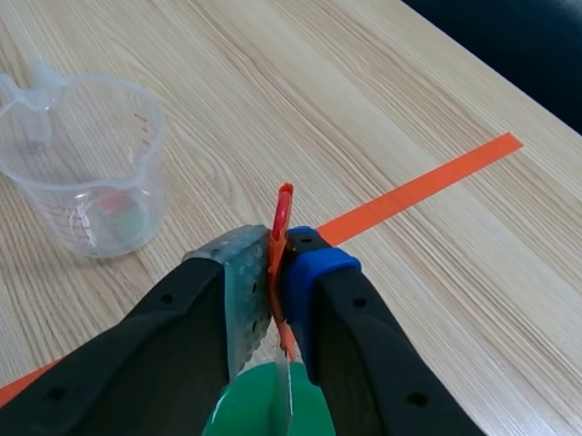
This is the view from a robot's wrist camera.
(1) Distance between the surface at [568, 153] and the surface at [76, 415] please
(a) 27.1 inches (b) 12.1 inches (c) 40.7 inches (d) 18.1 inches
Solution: d
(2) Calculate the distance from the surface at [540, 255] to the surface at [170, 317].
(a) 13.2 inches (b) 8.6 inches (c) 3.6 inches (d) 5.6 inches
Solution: a
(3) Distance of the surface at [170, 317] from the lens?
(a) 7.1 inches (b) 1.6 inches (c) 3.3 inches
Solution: c
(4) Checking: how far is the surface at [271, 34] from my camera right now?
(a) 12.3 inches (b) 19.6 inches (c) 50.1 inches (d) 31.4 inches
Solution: b
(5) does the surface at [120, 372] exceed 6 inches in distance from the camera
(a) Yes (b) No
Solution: b
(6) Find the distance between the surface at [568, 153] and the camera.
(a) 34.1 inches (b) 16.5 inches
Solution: b
